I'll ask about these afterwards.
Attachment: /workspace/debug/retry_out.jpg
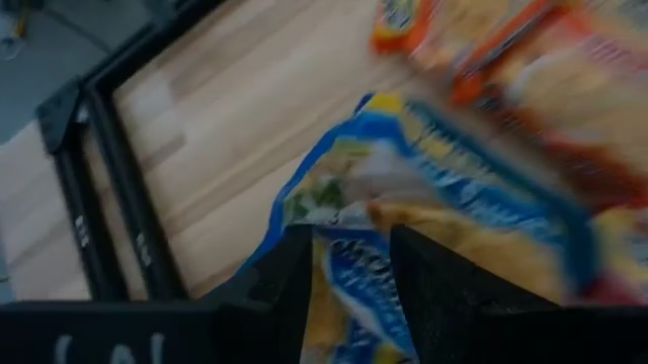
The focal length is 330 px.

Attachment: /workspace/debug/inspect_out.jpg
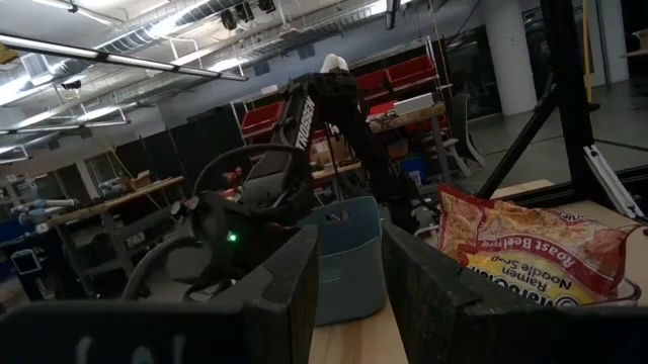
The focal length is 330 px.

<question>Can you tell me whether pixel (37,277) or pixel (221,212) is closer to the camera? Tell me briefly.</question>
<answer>Pixel (221,212) is closer.</answer>
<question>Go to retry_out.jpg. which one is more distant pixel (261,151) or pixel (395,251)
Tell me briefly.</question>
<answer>Pixel (261,151) is deeper.</answer>
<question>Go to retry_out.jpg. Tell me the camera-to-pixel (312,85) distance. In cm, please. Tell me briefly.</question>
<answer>26.9 cm from the camera.</answer>
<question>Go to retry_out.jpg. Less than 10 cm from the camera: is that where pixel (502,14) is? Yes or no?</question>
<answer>No.</answer>
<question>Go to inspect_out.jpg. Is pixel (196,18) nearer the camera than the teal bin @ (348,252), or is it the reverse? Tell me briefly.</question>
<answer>Should be the teal bin @ (348,252).</answer>
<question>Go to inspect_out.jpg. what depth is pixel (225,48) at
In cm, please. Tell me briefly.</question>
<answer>I'd estimate 485.9 cm.</answer>
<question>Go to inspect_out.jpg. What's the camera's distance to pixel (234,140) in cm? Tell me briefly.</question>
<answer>454.4 cm from the camera.</answer>
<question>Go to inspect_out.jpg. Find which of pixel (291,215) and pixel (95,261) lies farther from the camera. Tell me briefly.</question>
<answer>Pixel (95,261).</answer>
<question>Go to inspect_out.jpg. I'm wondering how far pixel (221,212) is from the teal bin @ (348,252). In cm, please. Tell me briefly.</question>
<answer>Looks like 22.1 cm.</answer>
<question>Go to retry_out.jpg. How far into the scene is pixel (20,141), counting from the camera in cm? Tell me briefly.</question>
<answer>Its depth is about 35.1 cm.</answer>
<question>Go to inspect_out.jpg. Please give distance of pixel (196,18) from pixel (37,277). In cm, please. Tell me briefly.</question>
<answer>They're about 336.4 cm apart.</answer>
